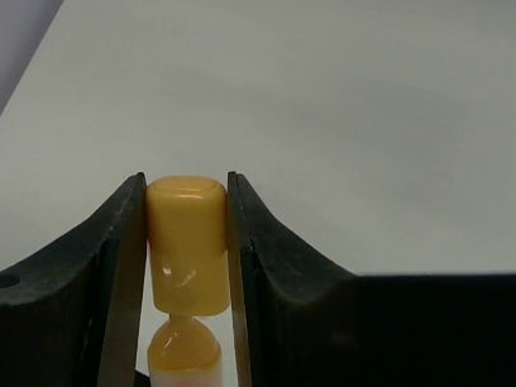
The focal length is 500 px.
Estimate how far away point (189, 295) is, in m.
0.147
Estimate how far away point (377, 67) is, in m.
0.396
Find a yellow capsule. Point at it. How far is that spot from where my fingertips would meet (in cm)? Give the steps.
Where the fingertips would meet: at (188, 187), depth ≈ 14.9 cm
Yellow capsule: at (185, 204), depth ≈ 13.9 cm
Forward = object depth - fingertip depth = 13.9 - 14.9 = -1.0 cm
Right of the fingertips ≈ -0.1 cm
Down from the fingertips ≈ 0.3 cm
Distance = √(forward² + right² + down²) = √((-1.0)² + (-0.1)² + 0.3²) = 1.0 cm
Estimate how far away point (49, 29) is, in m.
0.686
